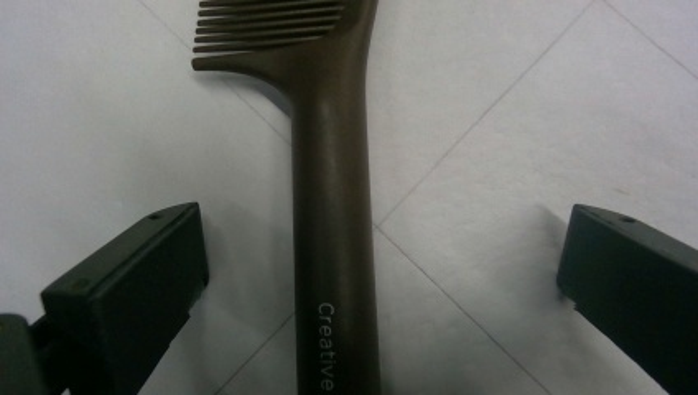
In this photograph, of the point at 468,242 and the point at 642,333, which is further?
the point at 468,242

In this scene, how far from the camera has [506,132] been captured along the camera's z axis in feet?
0.326

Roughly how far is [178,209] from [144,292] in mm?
21

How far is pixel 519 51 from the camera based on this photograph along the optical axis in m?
0.101

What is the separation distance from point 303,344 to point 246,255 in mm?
31

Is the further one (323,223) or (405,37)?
(405,37)

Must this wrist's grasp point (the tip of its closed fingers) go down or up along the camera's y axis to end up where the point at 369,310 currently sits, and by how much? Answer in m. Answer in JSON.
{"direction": "down", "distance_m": 0.019}

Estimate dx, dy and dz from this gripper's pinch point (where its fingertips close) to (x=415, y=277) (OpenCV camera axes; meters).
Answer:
(0.009, 0.015, -0.016)

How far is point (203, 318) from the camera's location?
0.096m

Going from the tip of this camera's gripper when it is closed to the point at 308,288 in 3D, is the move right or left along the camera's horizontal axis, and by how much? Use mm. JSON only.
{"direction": "left", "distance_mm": 18}

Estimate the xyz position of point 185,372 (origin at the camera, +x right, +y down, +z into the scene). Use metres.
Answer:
(-0.044, 0.047, 0.095)

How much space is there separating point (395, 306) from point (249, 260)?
0.136 ft

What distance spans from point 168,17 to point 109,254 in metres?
0.075

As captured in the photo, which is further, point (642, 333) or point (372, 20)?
point (372, 20)

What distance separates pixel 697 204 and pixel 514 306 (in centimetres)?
5.8

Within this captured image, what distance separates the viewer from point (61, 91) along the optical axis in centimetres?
10.1

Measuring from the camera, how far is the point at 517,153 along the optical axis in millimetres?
99

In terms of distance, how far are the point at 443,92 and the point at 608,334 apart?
6.9 cm

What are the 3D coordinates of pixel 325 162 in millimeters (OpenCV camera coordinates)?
(-5, -8, 84)

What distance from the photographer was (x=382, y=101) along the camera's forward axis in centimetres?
10.0

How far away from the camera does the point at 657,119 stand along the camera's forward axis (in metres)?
0.099

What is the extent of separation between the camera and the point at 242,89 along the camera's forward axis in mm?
101

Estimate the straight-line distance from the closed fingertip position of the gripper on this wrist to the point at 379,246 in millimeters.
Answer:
17

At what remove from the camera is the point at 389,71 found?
0.332 feet

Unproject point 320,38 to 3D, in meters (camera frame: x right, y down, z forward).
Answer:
(-0.007, -0.040, 0.090)
